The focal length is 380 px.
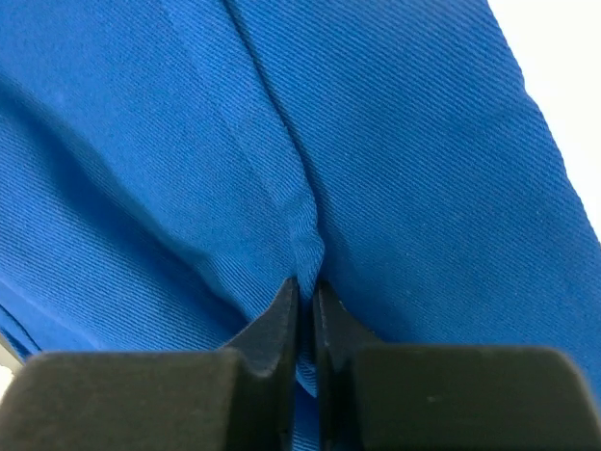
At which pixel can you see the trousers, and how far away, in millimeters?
(429, 141), 113 millimeters

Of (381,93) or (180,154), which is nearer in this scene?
(381,93)

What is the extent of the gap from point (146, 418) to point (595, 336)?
0.146m

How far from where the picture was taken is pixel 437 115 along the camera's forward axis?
109mm

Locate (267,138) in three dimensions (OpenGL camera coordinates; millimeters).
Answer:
(-11, 28, -121)

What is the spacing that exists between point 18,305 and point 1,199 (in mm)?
74

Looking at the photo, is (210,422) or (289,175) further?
(289,175)

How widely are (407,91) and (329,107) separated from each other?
23 millimetres

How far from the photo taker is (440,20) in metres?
0.100

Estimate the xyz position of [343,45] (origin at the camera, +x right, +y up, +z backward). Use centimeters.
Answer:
(1.2, 5.1, -10.8)

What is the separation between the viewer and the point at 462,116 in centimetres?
10.8

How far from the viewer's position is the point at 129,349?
136mm

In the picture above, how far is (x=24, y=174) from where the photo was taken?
13.3 centimetres

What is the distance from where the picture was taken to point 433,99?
108 millimetres

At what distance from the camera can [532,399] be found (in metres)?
0.031

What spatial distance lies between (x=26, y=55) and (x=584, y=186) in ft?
0.611

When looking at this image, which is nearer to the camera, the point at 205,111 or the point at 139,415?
the point at 139,415

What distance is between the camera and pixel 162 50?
0.123 metres
